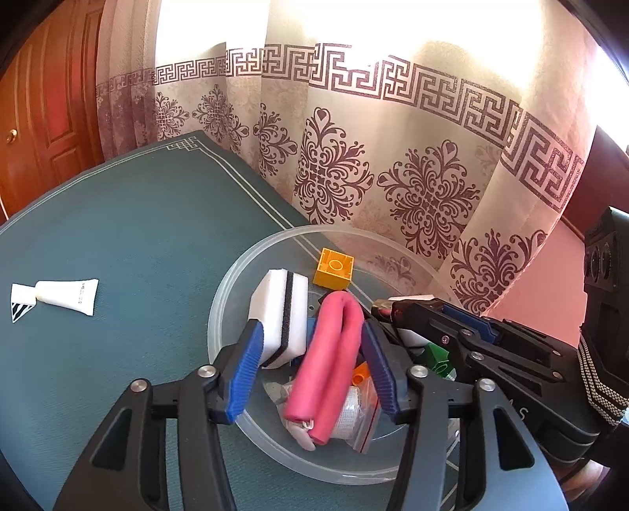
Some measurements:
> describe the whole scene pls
A clear round container full of small mixed items sits on a dark green table, with black gripper jaws reaching over it and another black robotic device on the right. A small white tube lies on the table to the left. Behind are patterned curtains with bright light coming through and a wooden door.
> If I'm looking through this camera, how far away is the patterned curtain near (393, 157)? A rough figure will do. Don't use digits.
two hundred forty-one millimetres
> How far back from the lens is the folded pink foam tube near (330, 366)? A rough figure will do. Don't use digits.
one hundred twenty-one millimetres
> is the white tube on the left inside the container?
No, it's on the table.
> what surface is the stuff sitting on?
A dark green tabletop with thin pale lines near its edge.
